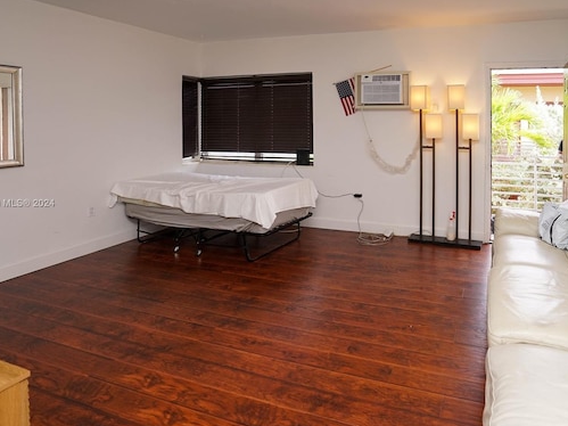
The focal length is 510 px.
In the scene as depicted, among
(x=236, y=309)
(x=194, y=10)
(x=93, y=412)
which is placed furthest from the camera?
(x=194, y=10)

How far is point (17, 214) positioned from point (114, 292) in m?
1.22

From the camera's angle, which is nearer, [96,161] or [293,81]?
[96,161]

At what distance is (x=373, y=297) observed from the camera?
13.0 feet

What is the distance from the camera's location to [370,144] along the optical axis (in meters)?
6.21

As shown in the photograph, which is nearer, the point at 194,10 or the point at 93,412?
the point at 93,412

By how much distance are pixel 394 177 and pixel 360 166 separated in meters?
0.43

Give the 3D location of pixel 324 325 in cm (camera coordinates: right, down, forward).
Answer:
(27, 74, 343)

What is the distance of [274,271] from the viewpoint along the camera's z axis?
4.68m

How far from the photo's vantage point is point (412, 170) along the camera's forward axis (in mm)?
6068

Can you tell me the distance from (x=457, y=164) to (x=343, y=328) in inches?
124

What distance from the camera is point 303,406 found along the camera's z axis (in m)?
2.44

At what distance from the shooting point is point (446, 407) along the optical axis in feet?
7.96

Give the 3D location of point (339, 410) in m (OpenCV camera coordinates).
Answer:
(0.26, 0.91, 2.40)

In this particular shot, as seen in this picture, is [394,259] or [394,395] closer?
[394,395]

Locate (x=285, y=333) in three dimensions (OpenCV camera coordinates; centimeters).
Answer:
(1, 77, 331)

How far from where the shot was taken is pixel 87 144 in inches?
202

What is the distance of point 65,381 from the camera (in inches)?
105

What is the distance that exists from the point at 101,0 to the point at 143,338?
305 centimetres

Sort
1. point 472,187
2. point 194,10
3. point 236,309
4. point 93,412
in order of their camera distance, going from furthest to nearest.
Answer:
point 472,187, point 194,10, point 236,309, point 93,412

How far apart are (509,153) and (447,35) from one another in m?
2.63

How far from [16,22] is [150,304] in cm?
271

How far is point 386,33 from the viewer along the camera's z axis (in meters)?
5.94
